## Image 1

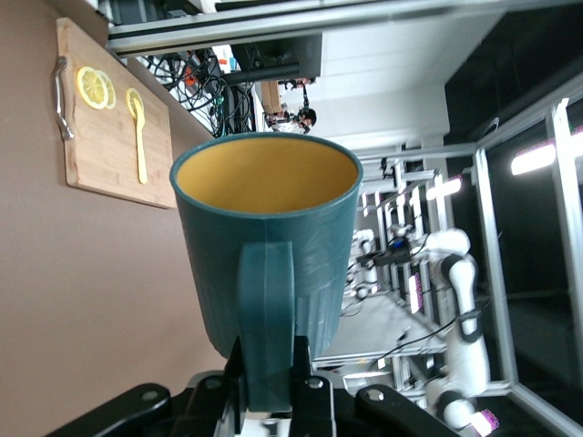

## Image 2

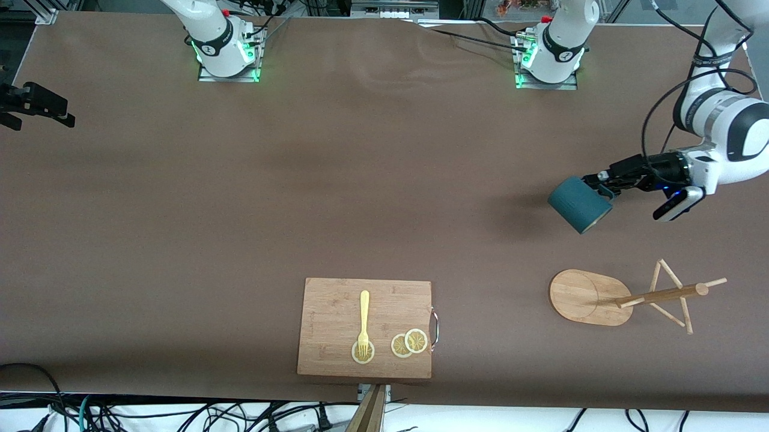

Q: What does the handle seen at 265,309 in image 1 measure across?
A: 1.7cm
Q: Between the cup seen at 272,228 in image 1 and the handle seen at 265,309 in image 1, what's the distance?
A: 2.7cm
